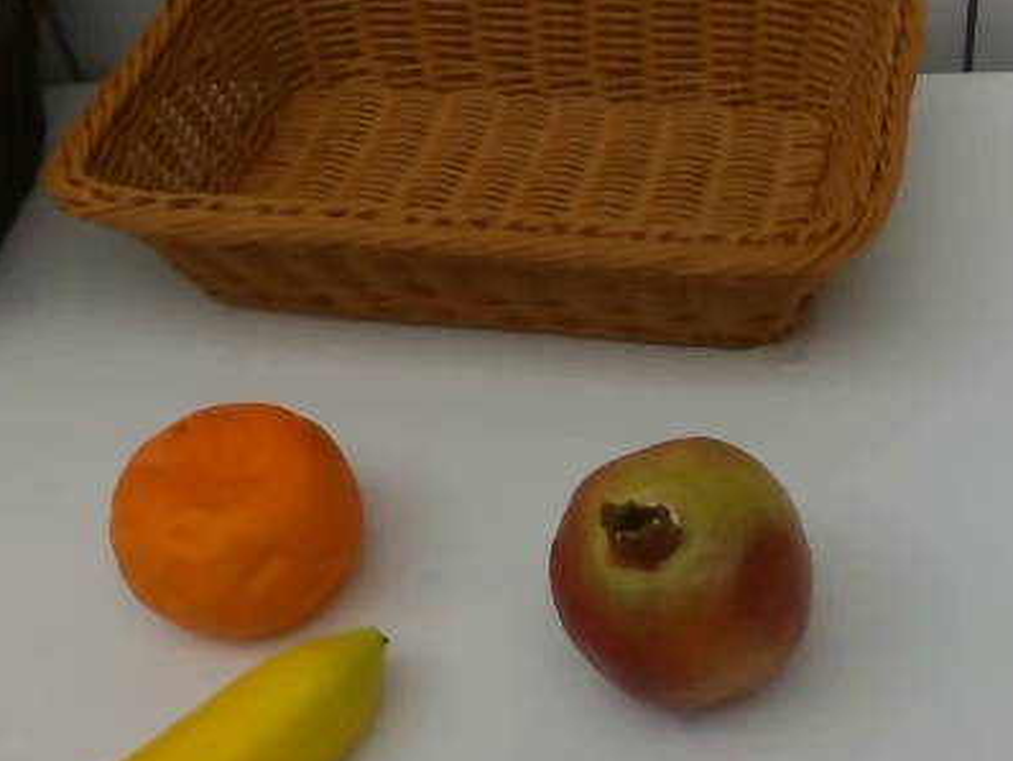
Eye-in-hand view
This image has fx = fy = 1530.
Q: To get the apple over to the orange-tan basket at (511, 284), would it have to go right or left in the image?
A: Left.
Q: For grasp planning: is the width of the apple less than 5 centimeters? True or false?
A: False.
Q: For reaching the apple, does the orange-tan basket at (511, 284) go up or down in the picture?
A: Down.
